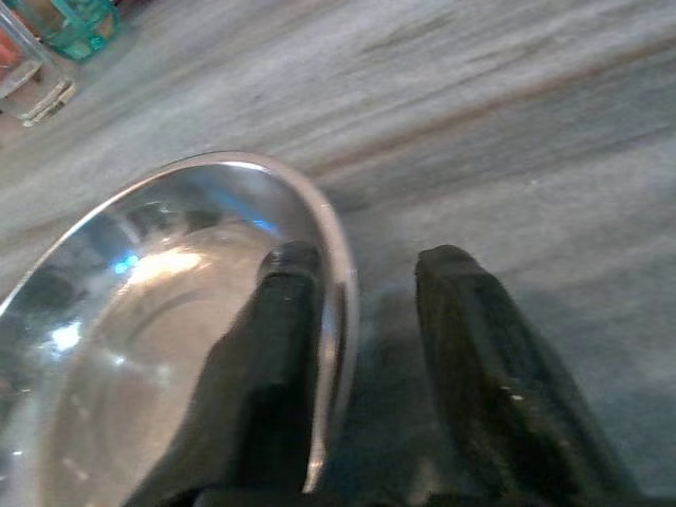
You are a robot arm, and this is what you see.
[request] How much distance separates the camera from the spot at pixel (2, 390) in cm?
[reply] About 16.1 cm
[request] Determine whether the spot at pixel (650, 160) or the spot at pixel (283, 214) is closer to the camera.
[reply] The spot at pixel (650, 160)
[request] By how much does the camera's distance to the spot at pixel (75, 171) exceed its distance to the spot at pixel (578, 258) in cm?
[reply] About 15.7 cm
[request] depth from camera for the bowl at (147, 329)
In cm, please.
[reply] About 17.1 cm
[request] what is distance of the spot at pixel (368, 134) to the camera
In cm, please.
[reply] About 16.3 cm
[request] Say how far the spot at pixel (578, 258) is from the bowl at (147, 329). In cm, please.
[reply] About 15.4 cm
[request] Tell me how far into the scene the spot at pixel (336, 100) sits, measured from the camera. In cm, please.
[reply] About 18.6 cm
